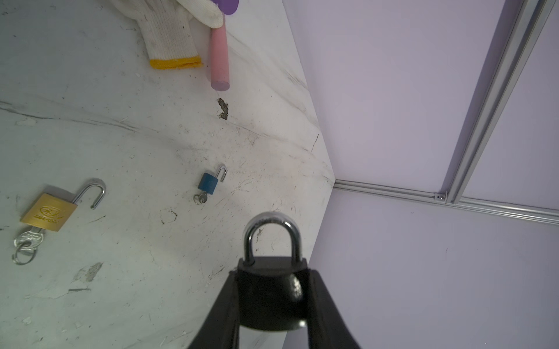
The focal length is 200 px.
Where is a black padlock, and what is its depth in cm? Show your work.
Location: (272, 279)
Opposite edges: (237, 270), (308, 272)
Size in the image = √((308 - 237)² + (272 - 270)²) = 71 px
Actual size ≈ 3.2 cm
Depth = focal length × actual size / size in the image = 200 × 3.2 / 71 = 9.0 cm
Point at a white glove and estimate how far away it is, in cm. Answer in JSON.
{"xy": [162, 17], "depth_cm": 22.2}
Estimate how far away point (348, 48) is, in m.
0.447
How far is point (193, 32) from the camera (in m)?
0.262
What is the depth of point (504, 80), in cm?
35.8
